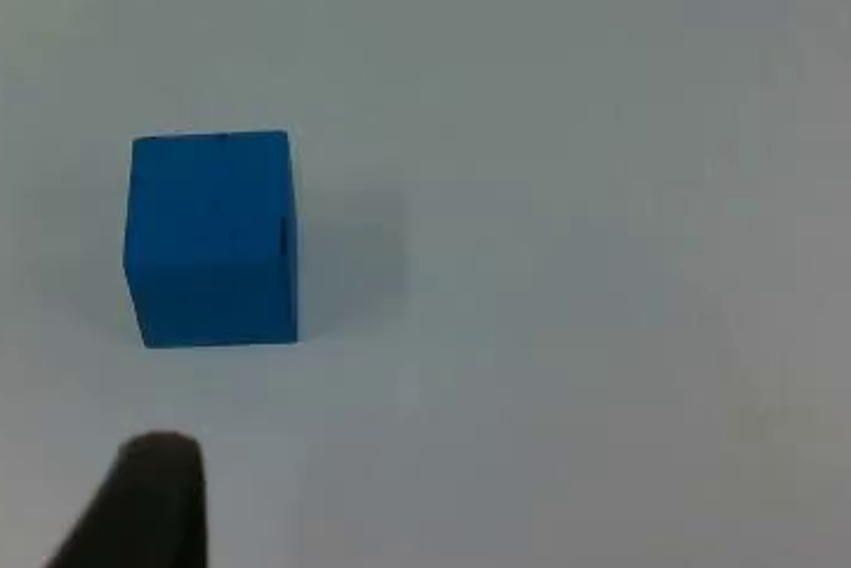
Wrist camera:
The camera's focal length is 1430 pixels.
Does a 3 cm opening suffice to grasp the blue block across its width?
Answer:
no
